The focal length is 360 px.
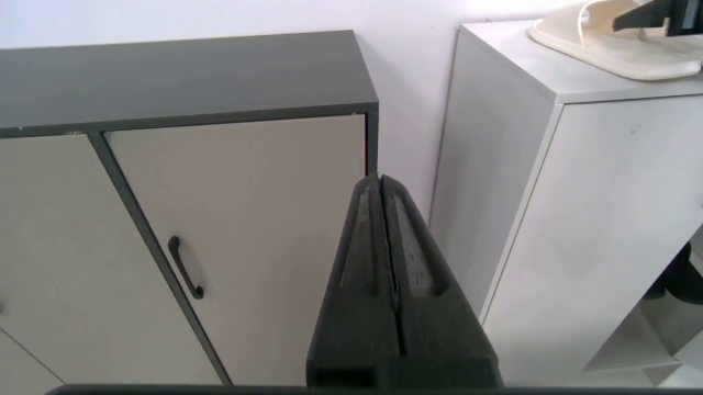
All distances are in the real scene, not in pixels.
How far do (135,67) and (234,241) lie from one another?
0.803 feet

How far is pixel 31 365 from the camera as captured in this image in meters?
0.56

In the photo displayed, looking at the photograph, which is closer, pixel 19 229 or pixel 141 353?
pixel 19 229

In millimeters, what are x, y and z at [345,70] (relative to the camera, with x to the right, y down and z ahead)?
(-5, -155, 408)

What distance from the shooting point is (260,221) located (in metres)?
0.41

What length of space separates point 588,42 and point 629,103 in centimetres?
12.4

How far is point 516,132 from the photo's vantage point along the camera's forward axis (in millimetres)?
445

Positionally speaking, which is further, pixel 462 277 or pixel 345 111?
pixel 462 277

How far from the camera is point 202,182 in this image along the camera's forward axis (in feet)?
1.21

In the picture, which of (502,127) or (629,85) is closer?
(629,85)

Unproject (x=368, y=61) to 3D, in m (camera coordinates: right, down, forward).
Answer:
(0.032, -0.249, 0.612)

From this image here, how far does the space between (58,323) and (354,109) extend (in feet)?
1.71

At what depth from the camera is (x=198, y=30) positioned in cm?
54.1

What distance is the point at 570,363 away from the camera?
820mm

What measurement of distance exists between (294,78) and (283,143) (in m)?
0.09

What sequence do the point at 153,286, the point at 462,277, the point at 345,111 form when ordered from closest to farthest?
1. the point at 345,111
2. the point at 153,286
3. the point at 462,277

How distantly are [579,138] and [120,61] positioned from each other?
0.56 meters

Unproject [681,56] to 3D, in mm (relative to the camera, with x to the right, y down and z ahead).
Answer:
(382, -172, 399)

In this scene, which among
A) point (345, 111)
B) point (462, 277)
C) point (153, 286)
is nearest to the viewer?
point (345, 111)

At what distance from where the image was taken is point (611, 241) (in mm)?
522

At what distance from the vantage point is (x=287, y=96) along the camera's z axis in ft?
1.15

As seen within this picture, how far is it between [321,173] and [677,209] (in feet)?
1.67

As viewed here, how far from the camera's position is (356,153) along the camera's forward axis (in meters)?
0.36
